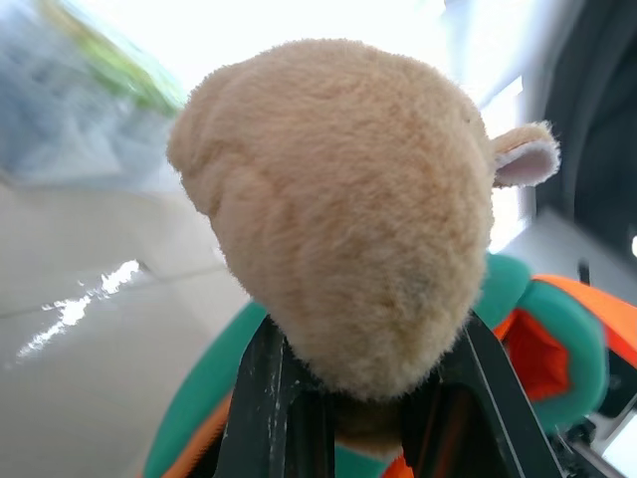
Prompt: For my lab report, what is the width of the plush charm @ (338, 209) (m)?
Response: Something like 0.061 m.

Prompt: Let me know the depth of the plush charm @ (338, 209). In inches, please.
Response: Approximately 2.2 in.

